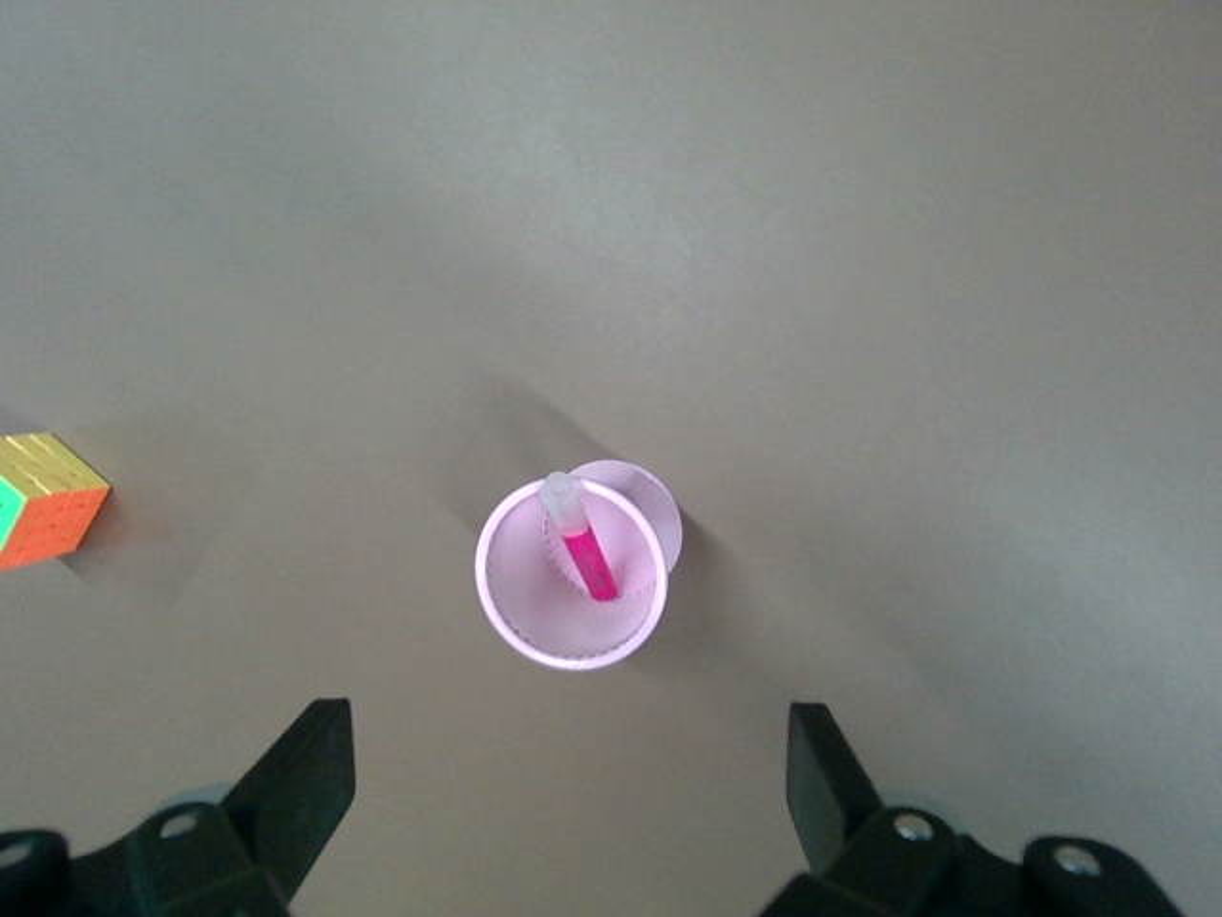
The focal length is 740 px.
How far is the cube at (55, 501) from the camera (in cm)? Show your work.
Real span ≈ 7.9 cm
Endpoints: (55, 438), (55, 556)
Span in pixels = 556 - 438 = 118 px
Distance from the camera = focal length * real span / span in pixels = 740 * 7.9 / 118 = 49.5 cm
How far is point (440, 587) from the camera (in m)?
0.456
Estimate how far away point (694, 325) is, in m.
0.402
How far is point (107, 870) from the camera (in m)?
0.101
